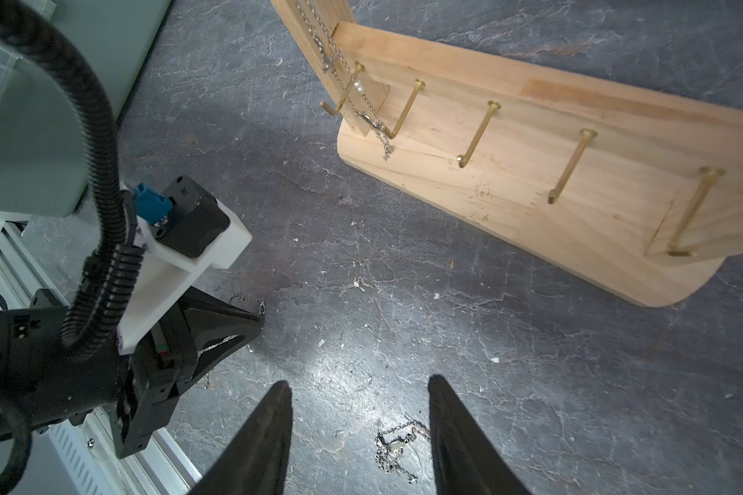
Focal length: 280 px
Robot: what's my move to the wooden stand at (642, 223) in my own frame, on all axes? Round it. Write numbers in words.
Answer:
Right: seventeen centimetres, up: two centimetres, forward: nine centimetres.
